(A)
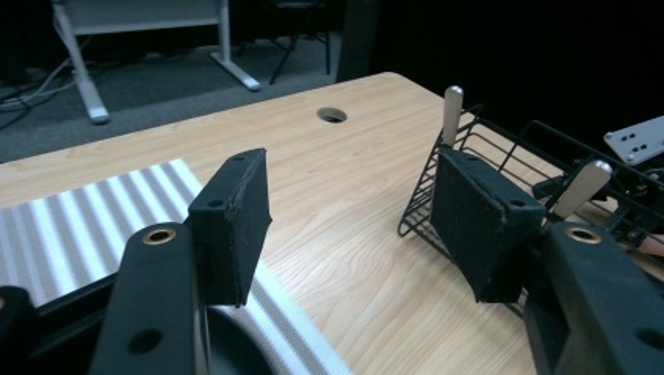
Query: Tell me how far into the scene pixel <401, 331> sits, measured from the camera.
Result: Pixel <401, 331> sits about 294 mm away.
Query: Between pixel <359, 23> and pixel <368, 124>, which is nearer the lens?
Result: Going with pixel <368, 124>.
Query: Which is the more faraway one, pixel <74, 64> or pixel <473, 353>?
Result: pixel <74, 64>
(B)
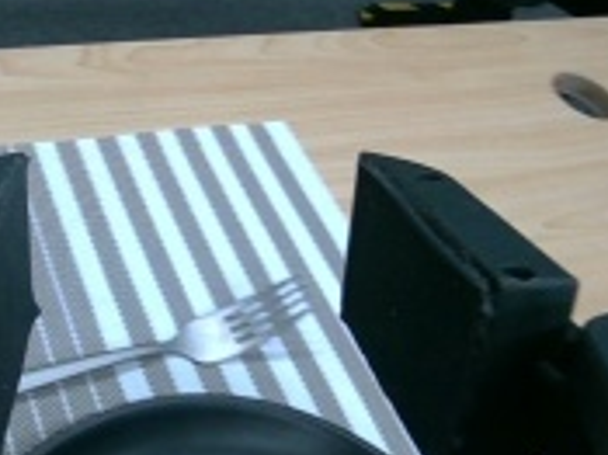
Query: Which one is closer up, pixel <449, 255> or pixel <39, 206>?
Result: Closer: pixel <449, 255>
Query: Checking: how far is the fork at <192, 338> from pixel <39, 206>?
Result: About 99 mm, straight-line.
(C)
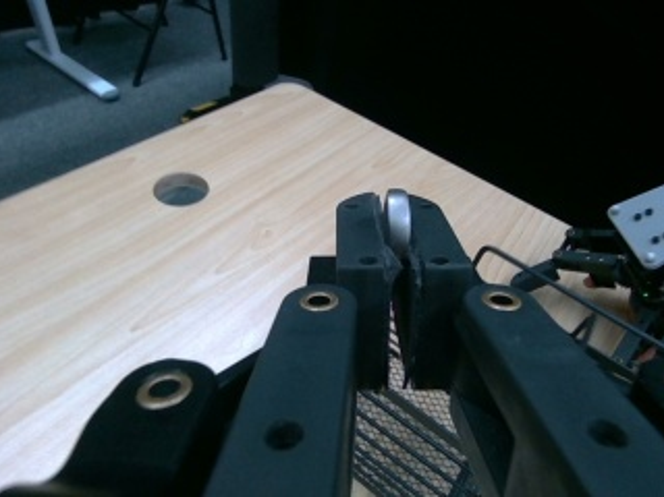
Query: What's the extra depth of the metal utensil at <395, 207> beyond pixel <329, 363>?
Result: Close to 38 mm.
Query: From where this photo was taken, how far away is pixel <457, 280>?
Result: 83 mm.
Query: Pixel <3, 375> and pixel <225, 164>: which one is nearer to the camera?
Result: Pixel <3, 375> is closer.
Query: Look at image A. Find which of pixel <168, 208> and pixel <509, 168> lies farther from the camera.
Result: It would be pixel <509, 168>.
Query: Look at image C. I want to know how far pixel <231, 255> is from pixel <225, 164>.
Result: Around 127 mm.
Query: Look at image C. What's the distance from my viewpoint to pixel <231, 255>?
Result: About 383 mm.
